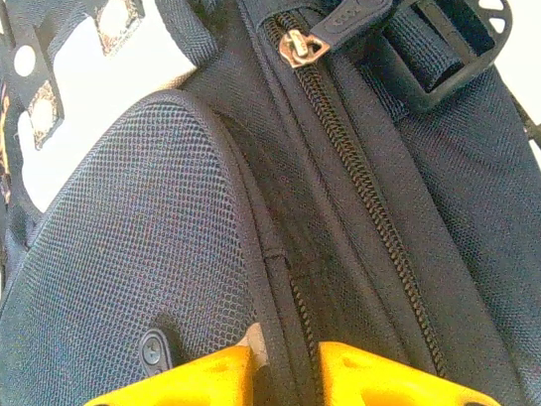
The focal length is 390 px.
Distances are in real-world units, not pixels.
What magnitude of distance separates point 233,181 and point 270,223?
1.5cm

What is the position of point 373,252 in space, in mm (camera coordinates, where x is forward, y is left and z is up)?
(105, -28, -13)

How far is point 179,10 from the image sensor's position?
13.8 cm

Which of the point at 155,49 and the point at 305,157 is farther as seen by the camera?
the point at 155,49

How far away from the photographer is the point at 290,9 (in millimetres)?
125

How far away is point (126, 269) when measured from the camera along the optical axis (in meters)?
0.128

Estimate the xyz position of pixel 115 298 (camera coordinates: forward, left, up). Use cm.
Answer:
(13.0, 5.2, -3.2)

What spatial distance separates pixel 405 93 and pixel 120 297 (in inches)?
4.89

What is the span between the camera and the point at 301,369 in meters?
0.084

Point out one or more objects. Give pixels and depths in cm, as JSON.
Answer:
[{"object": "black plastic buckle", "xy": [447, 28], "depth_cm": 14.4}]

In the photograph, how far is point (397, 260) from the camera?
10.4cm

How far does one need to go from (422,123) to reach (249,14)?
78 mm

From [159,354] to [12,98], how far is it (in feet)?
0.549

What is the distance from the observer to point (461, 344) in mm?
115

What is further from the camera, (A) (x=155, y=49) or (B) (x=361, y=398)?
(A) (x=155, y=49)

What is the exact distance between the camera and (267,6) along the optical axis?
127 mm

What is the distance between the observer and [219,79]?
0.436 ft

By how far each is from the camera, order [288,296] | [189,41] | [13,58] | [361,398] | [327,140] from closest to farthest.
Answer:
[361,398]
[288,296]
[327,140]
[189,41]
[13,58]
